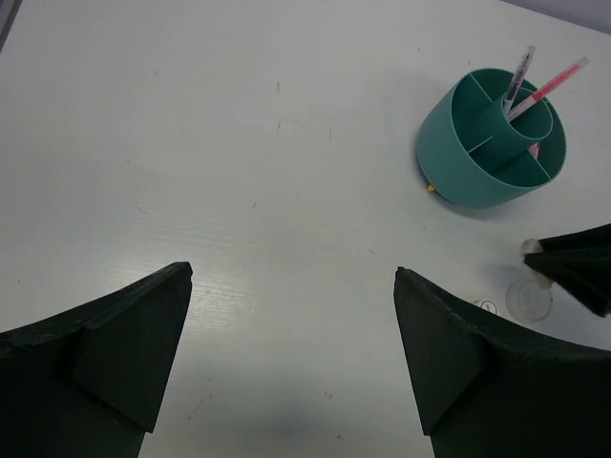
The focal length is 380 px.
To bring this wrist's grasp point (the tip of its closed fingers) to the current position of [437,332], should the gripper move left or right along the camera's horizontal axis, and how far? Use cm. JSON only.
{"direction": "right", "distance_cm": 4.1}

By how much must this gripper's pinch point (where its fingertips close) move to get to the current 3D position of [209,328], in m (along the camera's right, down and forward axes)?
(-0.088, 0.078, 0.217)

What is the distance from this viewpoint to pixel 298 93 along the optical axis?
0.462 meters

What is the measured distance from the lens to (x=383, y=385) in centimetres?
39.1

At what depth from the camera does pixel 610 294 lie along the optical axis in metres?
0.314

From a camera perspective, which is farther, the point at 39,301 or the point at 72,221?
the point at 72,221

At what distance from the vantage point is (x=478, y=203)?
432 mm

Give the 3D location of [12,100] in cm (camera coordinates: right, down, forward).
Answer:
(-29.9, -13.5, 37.9)

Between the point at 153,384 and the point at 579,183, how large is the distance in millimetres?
619

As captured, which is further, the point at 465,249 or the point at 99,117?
the point at 465,249

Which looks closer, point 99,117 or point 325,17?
point 99,117

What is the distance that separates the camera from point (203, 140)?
417 millimetres

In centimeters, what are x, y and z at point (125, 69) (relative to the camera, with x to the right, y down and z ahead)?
(-20.2, -18.3, 41.6)

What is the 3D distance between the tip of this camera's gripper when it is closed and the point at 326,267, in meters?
0.264

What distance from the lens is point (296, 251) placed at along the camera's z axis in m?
0.408

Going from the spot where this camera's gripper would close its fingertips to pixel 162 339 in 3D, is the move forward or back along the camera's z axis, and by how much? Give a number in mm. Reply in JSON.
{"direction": "back", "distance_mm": 28}

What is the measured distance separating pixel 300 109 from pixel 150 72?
17.6 cm

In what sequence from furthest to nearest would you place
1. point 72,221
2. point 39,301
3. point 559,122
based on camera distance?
1. point 559,122
2. point 72,221
3. point 39,301

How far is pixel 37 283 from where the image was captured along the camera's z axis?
1.121ft

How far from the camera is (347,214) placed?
43.4 centimetres

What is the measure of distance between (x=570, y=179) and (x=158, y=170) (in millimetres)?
552

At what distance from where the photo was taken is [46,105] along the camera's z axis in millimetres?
385

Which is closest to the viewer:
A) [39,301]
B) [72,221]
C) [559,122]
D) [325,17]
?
[39,301]

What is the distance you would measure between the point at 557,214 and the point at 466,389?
0.530 m

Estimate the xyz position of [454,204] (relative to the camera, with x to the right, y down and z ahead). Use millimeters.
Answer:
(189, -35, 472)

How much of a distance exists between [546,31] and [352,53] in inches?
14.21

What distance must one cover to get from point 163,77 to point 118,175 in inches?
5.04
